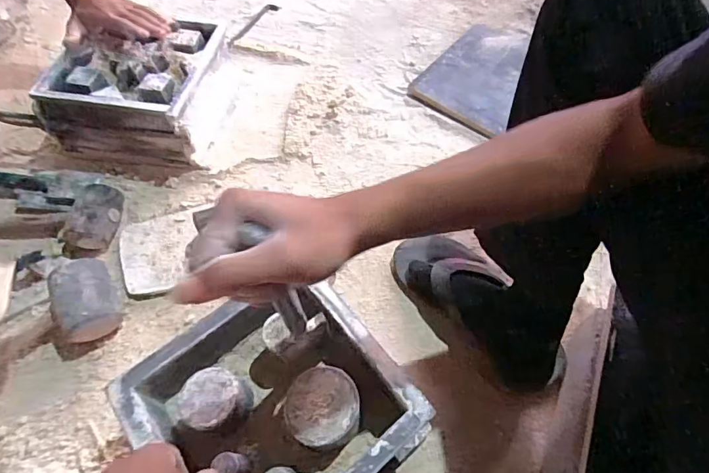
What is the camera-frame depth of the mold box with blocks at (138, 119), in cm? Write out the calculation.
Edges: (29, 94), (232, 94)
Real size parallel to the image plane ≈ 33.7 cm
Size in the image = 232 - 29 = 203 px
Focal length ≈ 460 px
Depth = focal length × real size / size in the image = 460 × 33.7 / 203 = 76.4 cm
